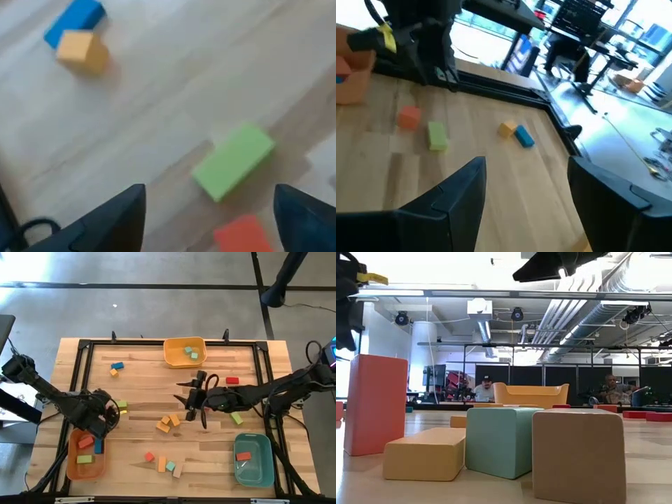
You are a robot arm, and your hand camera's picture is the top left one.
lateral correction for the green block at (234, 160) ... Right.
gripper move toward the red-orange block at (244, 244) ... Right: 27 mm, down: 65 mm, forward: 55 mm.
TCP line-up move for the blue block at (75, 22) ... Left: 118 mm, up: 76 mm.
